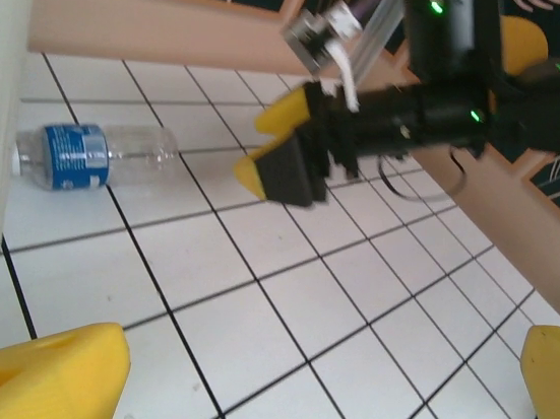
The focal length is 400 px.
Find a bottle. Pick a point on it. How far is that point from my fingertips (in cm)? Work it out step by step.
Where the fingertips would meet: at (325, 344), depth: about 9.4 cm
Bottle: at (62, 157), depth: about 35.6 cm
Ahead = object depth - fingertip depth = 35.6 - 9.4 = 26.2 cm
Right of the fingertips: about -23.0 cm
Down from the fingertips: about -7.0 cm
Straight-line distance = sqrt(ahead^2 + right^2 + down^2) = sqrt(26.2^2 + (-23.0)^2 + (-7.0)^2) = 35.6 cm
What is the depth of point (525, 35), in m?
0.714
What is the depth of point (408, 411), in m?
0.409
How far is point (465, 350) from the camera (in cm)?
51.3
